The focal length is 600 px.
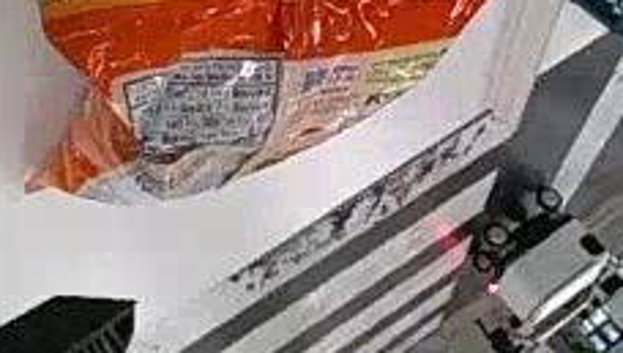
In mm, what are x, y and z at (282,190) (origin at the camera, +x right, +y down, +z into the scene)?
(-24, 11, 526)

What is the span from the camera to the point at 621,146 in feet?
16.612

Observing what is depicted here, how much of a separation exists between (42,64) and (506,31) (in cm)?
40.0

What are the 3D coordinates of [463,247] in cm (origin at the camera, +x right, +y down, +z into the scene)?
(113.2, 52.5, 438.9)

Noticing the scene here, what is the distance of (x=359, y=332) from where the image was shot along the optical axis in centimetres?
444.3

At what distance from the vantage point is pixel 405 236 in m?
3.356

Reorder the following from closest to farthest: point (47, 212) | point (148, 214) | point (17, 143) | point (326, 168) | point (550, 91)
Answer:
point (17, 143) < point (47, 212) < point (148, 214) < point (326, 168) < point (550, 91)

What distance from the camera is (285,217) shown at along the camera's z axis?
572 millimetres

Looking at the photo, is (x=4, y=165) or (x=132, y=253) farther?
(x=132, y=253)

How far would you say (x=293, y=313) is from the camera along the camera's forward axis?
10.632 feet

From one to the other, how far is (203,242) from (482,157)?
281.1 centimetres

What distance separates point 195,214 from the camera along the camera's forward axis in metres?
0.479

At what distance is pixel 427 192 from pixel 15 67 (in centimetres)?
287.1

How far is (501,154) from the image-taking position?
3296 mm

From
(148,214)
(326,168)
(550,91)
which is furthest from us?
(550,91)

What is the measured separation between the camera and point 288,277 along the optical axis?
282.2 cm

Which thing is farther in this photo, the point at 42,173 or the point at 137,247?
the point at 137,247

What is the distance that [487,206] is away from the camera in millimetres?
3903

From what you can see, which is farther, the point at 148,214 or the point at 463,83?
the point at 463,83

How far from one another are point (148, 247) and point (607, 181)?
639.5 centimetres

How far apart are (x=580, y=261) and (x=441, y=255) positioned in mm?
981

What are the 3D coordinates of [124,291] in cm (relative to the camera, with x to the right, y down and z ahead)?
(-15.3, 9.3, 50.4)

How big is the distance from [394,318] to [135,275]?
4442mm
